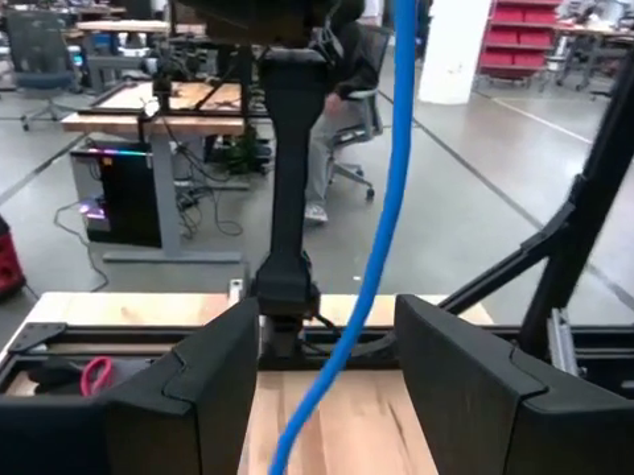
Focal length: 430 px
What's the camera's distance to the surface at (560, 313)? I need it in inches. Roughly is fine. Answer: roughly 23 in
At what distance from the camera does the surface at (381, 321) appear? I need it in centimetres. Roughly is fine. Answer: roughly 70 cm
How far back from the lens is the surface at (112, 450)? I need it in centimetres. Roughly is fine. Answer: roughly 3 cm
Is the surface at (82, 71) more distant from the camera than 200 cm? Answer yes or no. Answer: yes
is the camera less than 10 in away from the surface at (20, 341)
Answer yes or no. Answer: no
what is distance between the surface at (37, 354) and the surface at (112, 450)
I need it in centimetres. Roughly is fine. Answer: roughly 65 cm
